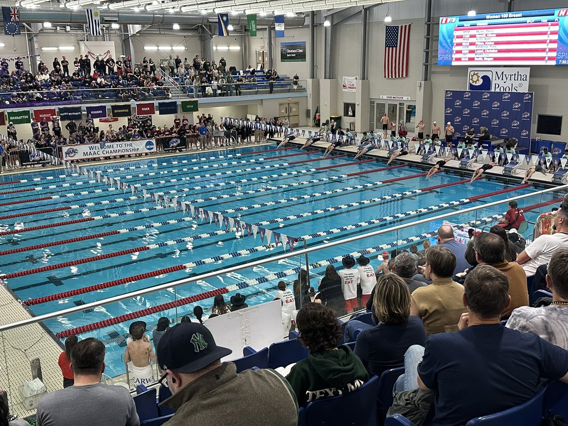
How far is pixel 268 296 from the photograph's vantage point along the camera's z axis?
217 inches

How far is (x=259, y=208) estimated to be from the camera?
1432cm

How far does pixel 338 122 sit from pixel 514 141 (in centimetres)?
1082

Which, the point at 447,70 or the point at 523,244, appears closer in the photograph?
the point at 523,244

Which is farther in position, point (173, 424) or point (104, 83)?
point (104, 83)

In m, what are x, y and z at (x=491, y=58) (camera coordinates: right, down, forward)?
(8.10, -6.02, 21.24)

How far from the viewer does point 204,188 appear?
16765mm

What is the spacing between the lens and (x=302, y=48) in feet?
99.3

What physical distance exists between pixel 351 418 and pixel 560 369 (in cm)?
95

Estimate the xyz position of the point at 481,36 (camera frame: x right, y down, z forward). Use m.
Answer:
(7.72, -6.90, 21.28)

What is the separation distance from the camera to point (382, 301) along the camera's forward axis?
2896 millimetres

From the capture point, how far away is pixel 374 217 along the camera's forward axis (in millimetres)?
13223

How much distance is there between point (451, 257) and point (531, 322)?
920mm

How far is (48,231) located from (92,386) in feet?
37.1

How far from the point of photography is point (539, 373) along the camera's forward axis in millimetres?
2143

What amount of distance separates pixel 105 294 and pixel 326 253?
5275mm

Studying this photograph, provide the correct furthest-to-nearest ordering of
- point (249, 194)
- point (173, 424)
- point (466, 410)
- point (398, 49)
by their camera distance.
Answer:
point (398, 49)
point (249, 194)
point (466, 410)
point (173, 424)

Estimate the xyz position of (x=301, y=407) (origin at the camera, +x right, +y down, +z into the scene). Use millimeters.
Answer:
(77, 877, 2454)

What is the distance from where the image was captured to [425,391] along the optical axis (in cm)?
231

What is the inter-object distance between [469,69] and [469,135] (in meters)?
3.16

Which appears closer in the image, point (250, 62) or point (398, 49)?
point (398, 49)

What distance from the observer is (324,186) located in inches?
654

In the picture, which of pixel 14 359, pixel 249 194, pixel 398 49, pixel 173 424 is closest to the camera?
pixel 173 424
